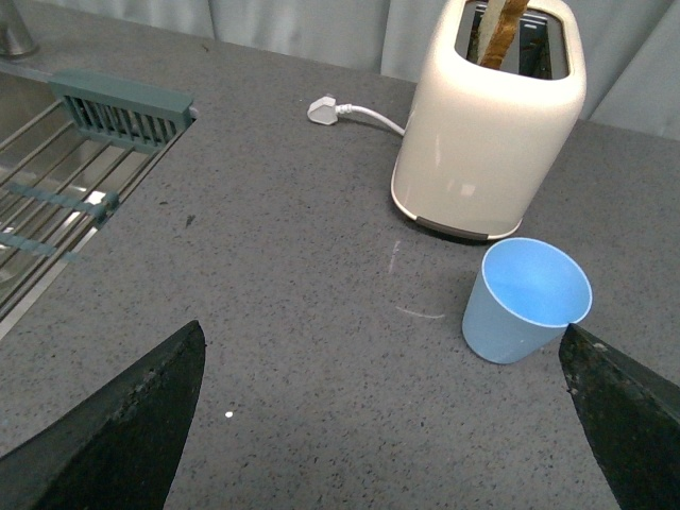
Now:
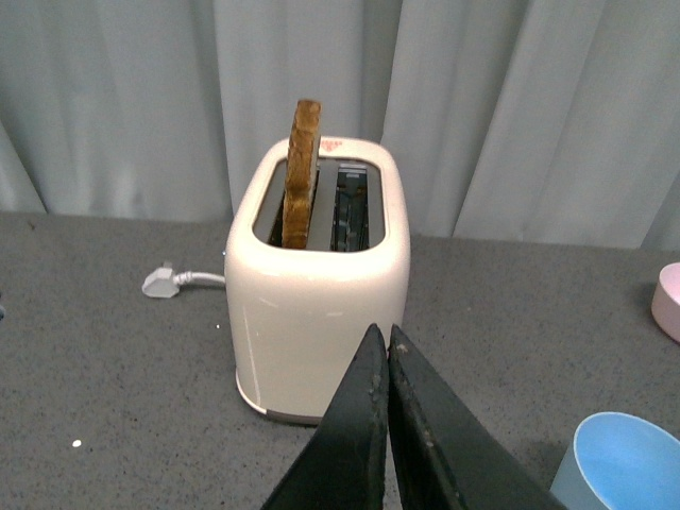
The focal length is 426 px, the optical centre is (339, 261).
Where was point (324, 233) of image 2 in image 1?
[512, 64]
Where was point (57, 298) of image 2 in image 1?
[236, 110]
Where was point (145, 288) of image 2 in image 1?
[310, 112]
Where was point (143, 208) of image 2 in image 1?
[299, 47]
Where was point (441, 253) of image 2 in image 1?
[575, 132]
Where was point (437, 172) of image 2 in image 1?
[598, 46]
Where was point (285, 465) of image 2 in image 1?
[425, 260]
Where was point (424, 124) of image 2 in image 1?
out of view
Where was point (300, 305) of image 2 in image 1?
[484, 119]
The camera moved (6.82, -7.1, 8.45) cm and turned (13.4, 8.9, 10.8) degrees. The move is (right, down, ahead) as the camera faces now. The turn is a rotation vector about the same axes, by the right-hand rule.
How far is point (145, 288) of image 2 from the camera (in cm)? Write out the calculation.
In image 1: (310, 112)
Lens distortion: small
Corrected for the turn = (310, 112) rotated by (-13.4, -8.9, -10.8) degrees = (228, 228)
Parallax in x = 228 - 145 = 83 px
Pixels from centre = 228 - 339 = -111 px
Depth = (focal length · move right - pixels from centre · move ahead) / parallax = (426 · 6.82 - (-111) · 8.45) / 83 = (2905.32 - (-937.95)) / 83 = 3843.27 / 83 = 46.3 cm
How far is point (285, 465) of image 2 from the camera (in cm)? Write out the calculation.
In image 1: (425, 260)
Lens distortion: small
Corrected for the turn = (425, 260) rotated by (-13.4, -8.9, -10.8) degrees = (367, 350)
Parallax in y = 350 - 465 = -115 px
Pixels from centre = 350 - 261 = 89 px
Depth = (focal length · move down - pixels from centre · move ahead) / parallax = (426 · (-7.1) - 89 · 8.45) / (-115) = (-3024.6 - 752.05) / (-115) = -3776.65 / (-115) = 32.8 cm
